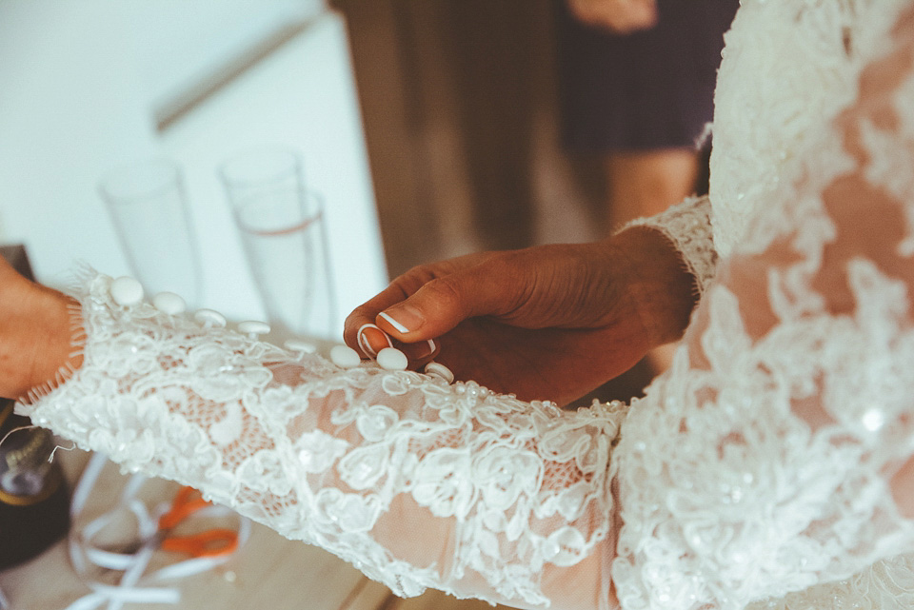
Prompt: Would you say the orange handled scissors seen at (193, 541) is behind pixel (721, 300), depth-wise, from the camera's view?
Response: Yes

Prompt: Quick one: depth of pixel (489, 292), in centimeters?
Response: Roughly 73.1 cm.

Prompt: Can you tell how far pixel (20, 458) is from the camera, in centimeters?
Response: Somewhere near 66.8 cm.

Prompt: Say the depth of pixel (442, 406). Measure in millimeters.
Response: Depth: 567 mm.

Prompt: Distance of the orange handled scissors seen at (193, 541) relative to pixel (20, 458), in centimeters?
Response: Straight line: 13.6 cm.

